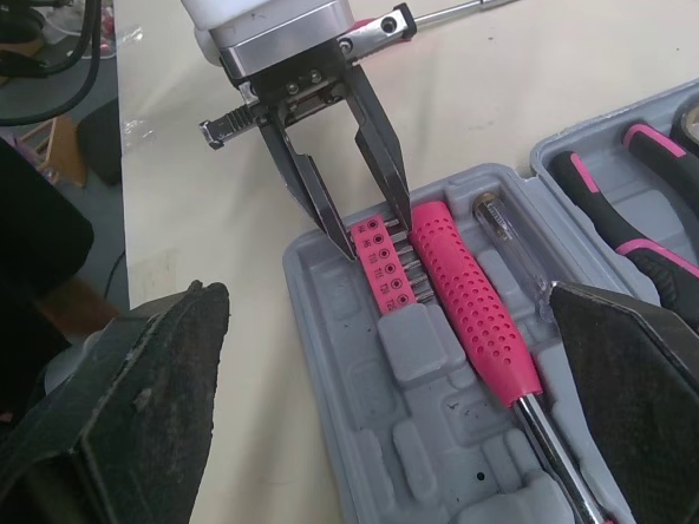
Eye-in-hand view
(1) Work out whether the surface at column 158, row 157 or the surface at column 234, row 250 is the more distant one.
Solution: surface at column 158, row 157
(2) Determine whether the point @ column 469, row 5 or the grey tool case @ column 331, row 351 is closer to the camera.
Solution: grey tool case
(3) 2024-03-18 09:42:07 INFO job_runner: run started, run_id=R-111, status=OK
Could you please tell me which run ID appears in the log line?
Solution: The run ID is R-111.
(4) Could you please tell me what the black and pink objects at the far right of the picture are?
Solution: Tool handles
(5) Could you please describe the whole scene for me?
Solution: An open grey plastic case with pink and black tools lies on a pale tabletop. A second gripper with dark, pointed metal jaws reaches down into the case from above, while two dark fingers frame the view on the left and right. Cables and some dark items can be seen beyond the table's edge on the left.
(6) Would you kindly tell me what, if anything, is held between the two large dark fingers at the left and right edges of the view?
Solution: Nothing is held between them.
